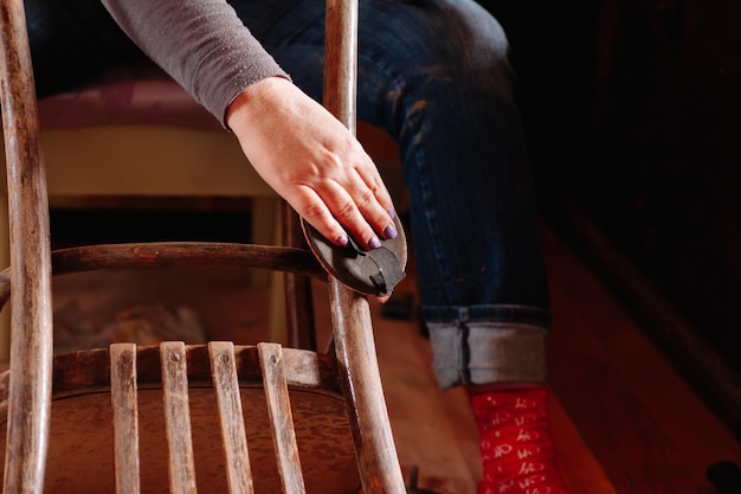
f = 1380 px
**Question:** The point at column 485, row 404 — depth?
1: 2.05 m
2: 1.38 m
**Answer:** 1

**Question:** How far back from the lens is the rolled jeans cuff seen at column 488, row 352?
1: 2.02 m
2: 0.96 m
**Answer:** 1

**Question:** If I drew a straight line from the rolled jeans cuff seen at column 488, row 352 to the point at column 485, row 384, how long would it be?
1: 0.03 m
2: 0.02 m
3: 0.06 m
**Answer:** 3

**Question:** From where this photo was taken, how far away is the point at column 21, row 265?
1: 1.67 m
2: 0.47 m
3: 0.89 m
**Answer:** 1

